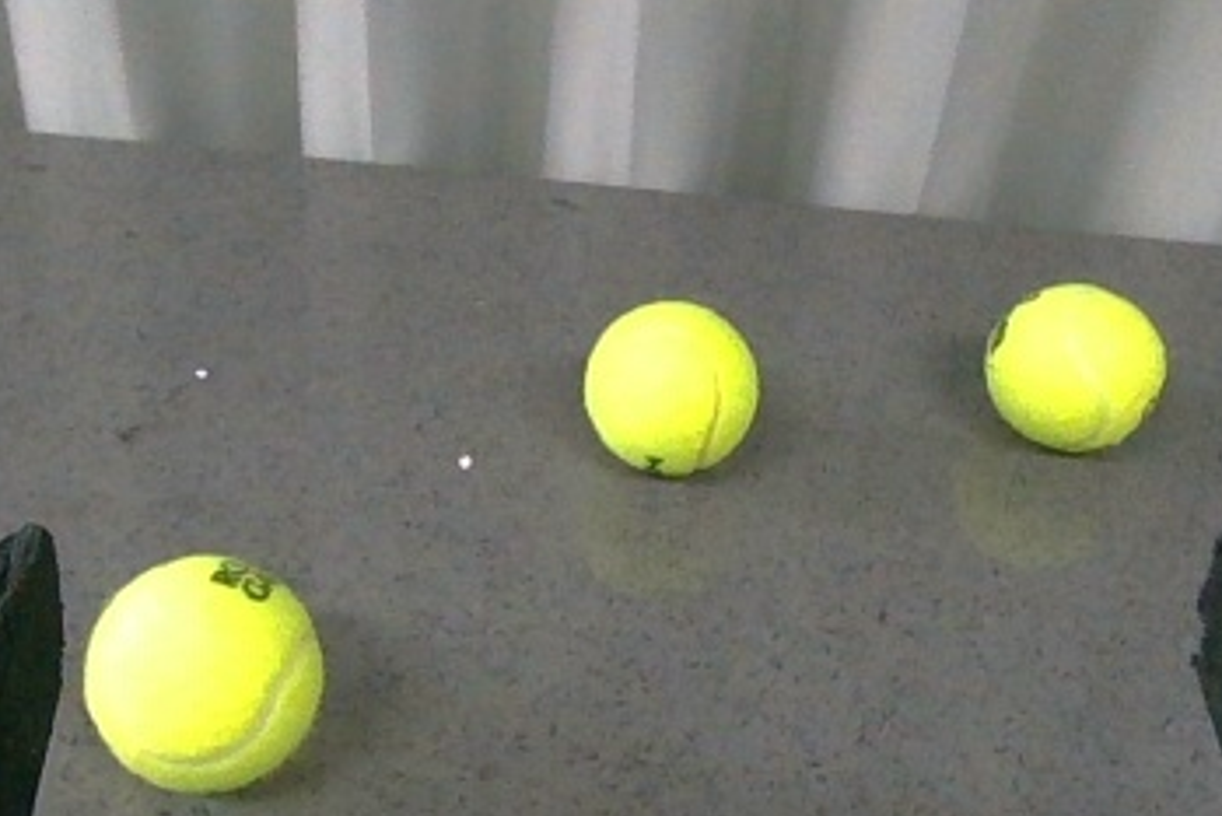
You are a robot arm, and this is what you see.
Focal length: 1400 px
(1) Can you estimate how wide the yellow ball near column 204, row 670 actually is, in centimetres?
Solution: 6.5
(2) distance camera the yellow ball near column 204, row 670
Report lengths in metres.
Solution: 0.373
